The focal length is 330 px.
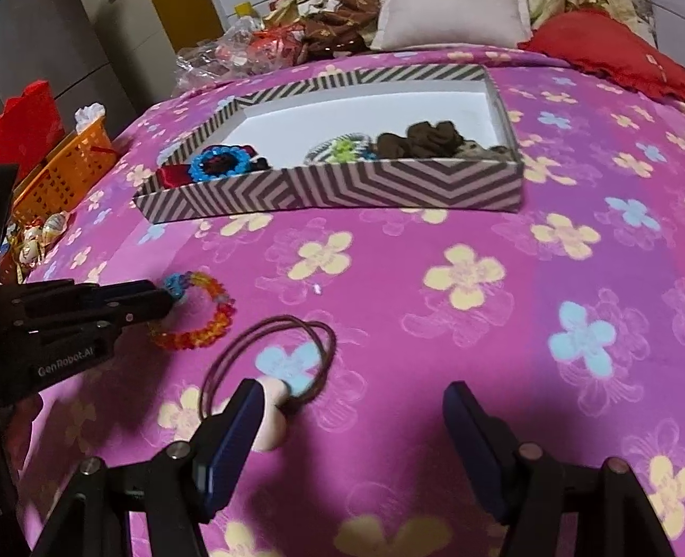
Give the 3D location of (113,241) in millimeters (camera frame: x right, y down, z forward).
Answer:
(-265, -47, 305)

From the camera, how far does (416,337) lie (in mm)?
144

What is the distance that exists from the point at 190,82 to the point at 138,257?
0.79 metres

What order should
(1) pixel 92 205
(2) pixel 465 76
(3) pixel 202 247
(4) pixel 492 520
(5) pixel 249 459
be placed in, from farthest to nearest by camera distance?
(1) pixel 92 205, (2) pixel 465 76, (3) pixel 202 247, (5) pixel 249 459, (4) pixel 492 520

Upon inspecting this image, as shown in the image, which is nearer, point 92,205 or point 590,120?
point 590,120

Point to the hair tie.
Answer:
[269, 361]

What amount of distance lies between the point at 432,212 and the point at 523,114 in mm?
193

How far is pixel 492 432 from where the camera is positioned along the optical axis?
3.01 inches

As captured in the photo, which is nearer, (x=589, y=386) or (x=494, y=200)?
(x=589, y=386)

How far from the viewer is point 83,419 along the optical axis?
0.520 feet

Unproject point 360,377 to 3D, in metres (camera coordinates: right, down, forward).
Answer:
(0.008, 0.044, 0.138)

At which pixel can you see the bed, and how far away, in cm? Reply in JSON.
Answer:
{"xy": [471, 278], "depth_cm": 15.7}

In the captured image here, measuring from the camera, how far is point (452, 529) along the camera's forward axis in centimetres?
8.7

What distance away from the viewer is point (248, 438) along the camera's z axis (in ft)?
0.30

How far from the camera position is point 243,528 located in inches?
4.04

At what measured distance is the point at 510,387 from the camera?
0.382 ft

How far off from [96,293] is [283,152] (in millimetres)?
211

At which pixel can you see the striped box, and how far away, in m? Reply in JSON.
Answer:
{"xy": [343, 187], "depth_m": 0.200}

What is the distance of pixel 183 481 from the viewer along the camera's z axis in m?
0.06

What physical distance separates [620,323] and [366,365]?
131 mm
